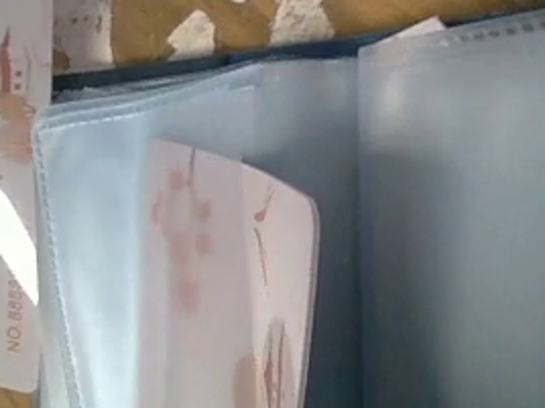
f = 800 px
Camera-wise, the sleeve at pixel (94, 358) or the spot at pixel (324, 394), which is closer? the spot at pixel (324, 394)
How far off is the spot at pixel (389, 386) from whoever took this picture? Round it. 10 cm
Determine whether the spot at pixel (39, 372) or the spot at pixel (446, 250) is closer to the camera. the spot at pixel (446, 250)
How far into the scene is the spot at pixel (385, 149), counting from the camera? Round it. 10 cm
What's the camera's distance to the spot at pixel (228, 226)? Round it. 11 cm
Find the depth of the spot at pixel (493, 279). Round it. 9 cm
